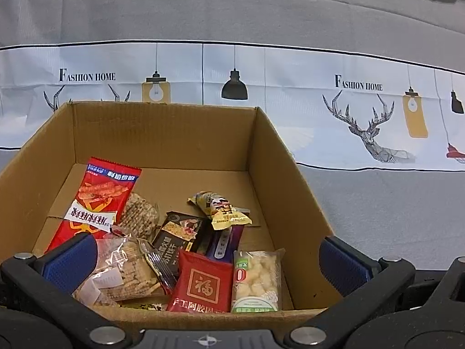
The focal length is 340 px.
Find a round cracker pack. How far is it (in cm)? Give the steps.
Location: (139, 216)
Opposite edges: (123, 210), (157, 223)
Apparent size = √((157 - 123)² + (223 - 210)²) = 36 px
Physical size ≈ 4.1 cm
Distance from the camera = focal length · physical size / apparent size = 340 · 4.1 / 36 = 38.7 cm
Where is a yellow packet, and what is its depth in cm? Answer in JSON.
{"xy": [221, 211], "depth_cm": 34.4}
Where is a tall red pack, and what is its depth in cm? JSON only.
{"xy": [95, 205], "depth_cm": 34.9}
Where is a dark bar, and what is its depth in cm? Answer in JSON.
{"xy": [178, 237], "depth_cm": 34.8}
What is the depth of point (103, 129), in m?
0.473
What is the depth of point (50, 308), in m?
0.064
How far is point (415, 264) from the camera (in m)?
0.371
